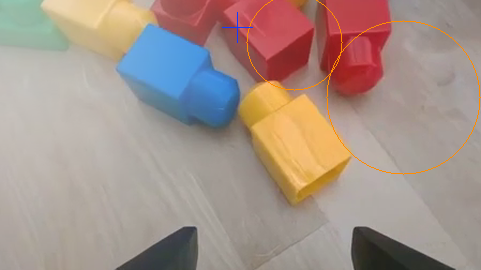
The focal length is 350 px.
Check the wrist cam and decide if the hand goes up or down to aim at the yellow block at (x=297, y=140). Up.
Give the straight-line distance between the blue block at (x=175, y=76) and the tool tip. 103 mm from the fingertips.
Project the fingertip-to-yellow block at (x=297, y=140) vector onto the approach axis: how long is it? 58 mm along the approach axis.
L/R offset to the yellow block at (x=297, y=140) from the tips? About 14 mm to the right.
